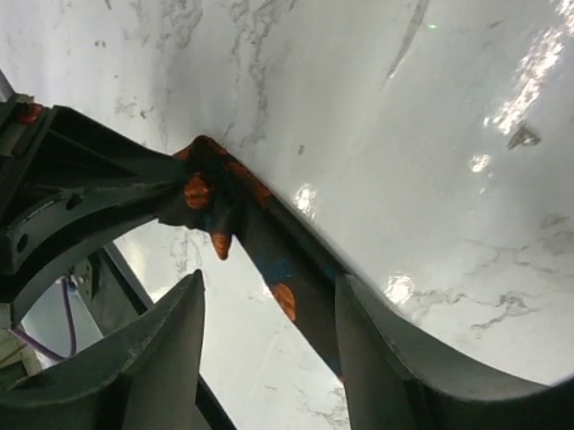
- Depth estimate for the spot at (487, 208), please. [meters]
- Around 0.169 meters.
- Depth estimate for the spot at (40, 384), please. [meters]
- Around 0.071 meters.
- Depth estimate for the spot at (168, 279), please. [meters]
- Around 0.391 meters.
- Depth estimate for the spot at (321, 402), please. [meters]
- Around 0.274 meters.
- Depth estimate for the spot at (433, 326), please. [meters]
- Around 0.199 meters.
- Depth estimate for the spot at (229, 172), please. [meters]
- Around 0.268 meters.
